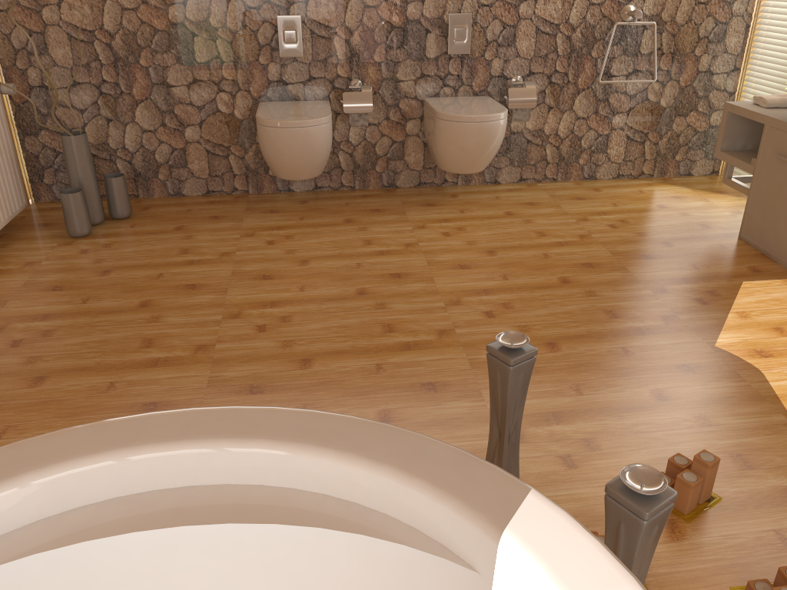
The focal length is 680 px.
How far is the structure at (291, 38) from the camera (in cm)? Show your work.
Endpoints: (289, 15), (291, 57)
True size ≈ 21.2 cm
Apparent size = √((291 − 289)² + (57 − 15)²) = 42 px
Depth = focal length × true size ÷ apparent size = 680 × 21.2 ÷ 42 = 343.2 cm
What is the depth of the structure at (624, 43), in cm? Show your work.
Endpoints: (628, 4), (628, 82)
True size ≈ 41.8 cm
Apparent size = 82 − 4 = 78 px
Depth = focal length × true size ÷ apparent size = 680 × 41.8 ÷ 78 = 364.4 cm
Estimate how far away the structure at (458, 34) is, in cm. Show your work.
Endpoints: (460, 13), (459, 54)
True size ≈ 21.5 cm
Apparent size = √((460 − 459)² + (54 − 13)²) = 41 px
Depth = focal length × true size ÷ apparent size = 680 × 21.5 ÷ 41 = 356.6 cm
